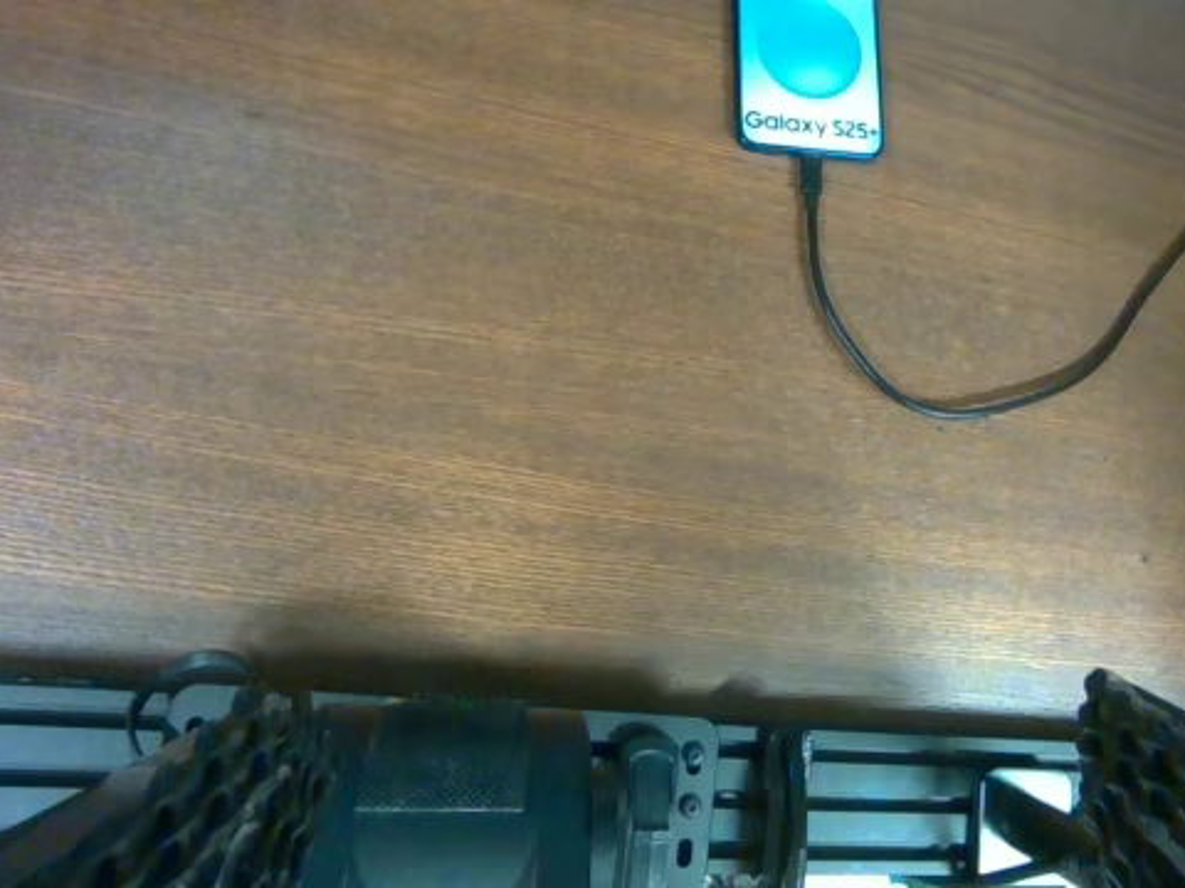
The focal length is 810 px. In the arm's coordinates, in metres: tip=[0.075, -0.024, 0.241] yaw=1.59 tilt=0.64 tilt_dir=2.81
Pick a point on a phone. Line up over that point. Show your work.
Phone: at (810, 75)
Going straight down, the gripper lands at: (553, 605)
Offset right in the image: about 0.114 m
Offset up in the image: about 0.258 m
Image right, in the arm's axes = (cos(yaw), sin(yaw)) = (cos(1.59), sin(1.59)) = (-0.019, 1.000)
Image up, in the arm's axes = (-sin(yaw), cos(yaw)) = (-1.000, -0.019)
Move = offset right * image right + offset up * image up = 0.114 * (-0.019, 1.000) + 0.258 * (-1.000, -0.019) = (-0.260, 0.109) m
Goal = tip + move = (0.075, -0.024) + (-0.260, 0.109) = (-0.185, 0.085) m
Distance to move = sqrt((-0.260)^2 + 0.109^2) = 0.282 m
Lined up before the move (within 0.02 m)? 0.282 >= 0.02, so no
